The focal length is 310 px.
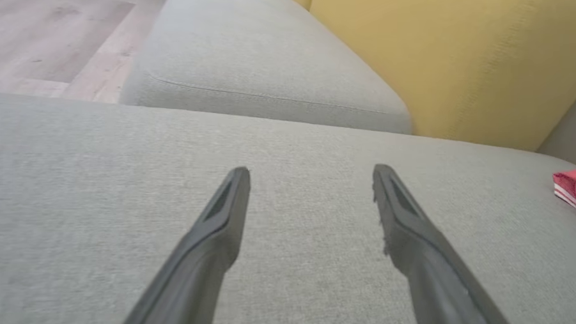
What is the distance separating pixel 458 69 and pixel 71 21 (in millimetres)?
1702

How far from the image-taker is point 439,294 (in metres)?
0.064

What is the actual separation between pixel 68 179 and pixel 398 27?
79.4 cm

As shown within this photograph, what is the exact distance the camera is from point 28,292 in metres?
0.163

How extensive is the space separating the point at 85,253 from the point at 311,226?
143 millimetres

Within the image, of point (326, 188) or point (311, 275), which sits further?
point (326, 188)

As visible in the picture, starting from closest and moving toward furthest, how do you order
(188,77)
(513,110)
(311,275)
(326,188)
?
(311,275)
(326,188)
(188,77)
(513,110)

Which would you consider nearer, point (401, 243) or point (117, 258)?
point (401, 243)

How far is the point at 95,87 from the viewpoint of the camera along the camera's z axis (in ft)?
3.497

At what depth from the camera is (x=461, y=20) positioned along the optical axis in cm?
58.9

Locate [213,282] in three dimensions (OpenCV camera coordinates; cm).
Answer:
(-1.7, 2.8, 7.4)

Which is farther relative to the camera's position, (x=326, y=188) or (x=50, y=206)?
(x=326, y=188)

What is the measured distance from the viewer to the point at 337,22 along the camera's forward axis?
3.751 feet

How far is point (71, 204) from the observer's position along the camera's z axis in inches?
8.32

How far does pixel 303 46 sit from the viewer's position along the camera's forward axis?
27.66 inches

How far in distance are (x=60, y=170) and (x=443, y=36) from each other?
0.693m

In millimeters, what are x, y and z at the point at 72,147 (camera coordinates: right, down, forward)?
(-174, -12, 260)

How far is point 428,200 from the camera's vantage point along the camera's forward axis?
0.972 ft

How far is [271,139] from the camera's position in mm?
336

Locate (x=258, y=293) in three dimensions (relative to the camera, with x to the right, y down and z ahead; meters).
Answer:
(-0.017, 0.077, 0.187)

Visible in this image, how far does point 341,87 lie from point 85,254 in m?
0.508

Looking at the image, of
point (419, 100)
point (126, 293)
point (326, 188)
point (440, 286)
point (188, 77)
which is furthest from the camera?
point (419, 100)

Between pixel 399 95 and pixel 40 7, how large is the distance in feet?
5.907
